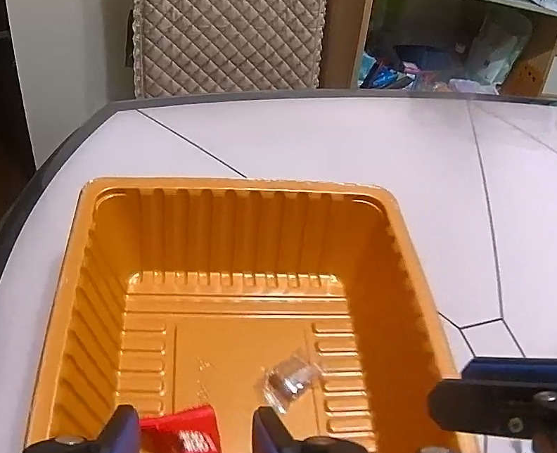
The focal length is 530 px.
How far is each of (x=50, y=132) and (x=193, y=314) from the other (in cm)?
125.9

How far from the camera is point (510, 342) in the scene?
14.62 inches

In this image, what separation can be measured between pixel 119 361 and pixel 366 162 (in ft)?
1.047

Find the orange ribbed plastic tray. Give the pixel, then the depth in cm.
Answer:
(231, 187), 34.9 cm

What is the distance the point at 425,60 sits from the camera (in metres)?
1.353

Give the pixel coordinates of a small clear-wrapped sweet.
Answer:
(289,384)

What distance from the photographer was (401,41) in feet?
4.789

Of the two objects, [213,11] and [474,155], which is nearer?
[474,155]

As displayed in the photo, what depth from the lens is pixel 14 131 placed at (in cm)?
177.2

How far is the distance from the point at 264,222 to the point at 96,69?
1156 millimetres

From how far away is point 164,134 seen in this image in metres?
0.513

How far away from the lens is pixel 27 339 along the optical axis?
315 mm

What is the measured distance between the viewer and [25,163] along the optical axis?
5.337 feet

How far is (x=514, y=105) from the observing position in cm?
70.4

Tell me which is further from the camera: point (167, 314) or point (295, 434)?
point (167, 314)

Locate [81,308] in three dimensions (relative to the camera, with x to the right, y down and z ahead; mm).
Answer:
(-108, 44, 271)

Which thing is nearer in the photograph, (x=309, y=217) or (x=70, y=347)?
(x=70, y=347)

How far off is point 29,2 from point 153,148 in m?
0.953

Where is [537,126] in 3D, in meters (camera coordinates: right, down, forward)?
(0.368, -0.148, 0.669)
